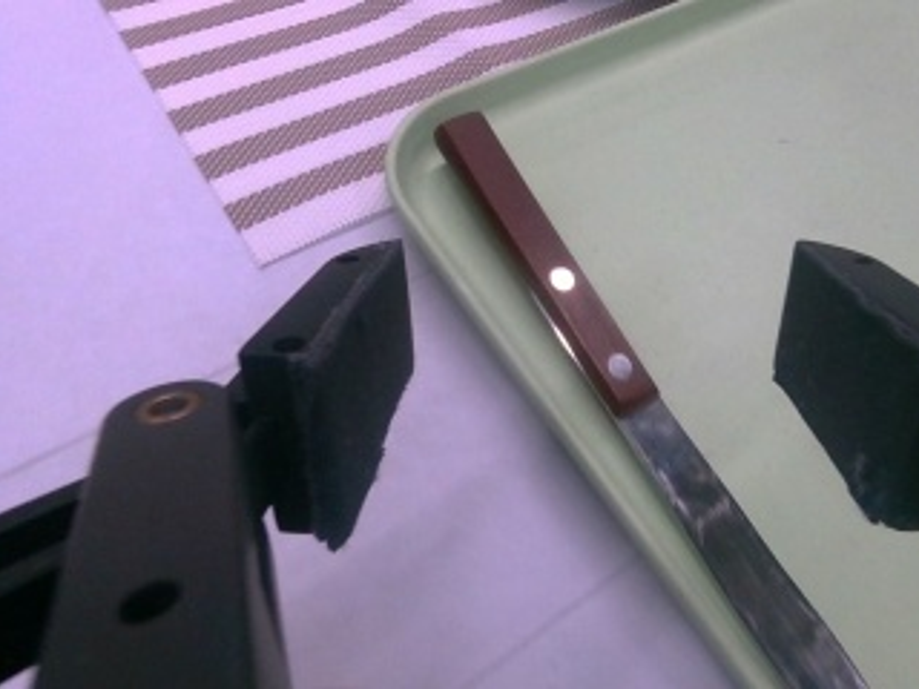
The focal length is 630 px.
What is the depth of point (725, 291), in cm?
17.1
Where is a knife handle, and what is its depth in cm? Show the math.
Position in the image: (466, 142)
Edges: (527, 274), (568, 247)
Size in the image = sqrt((568 - 527)^2 + (274 - 247)^2) = 49 px
True size ≈ 1.4 cm
Depth = focal length * true size / size in the image = 630 * 1.4 / 49 = 18.0 cm
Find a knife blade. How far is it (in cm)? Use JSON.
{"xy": [788, 630], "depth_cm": 13.2}
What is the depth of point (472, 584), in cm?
13.5
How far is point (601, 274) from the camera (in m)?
0.170
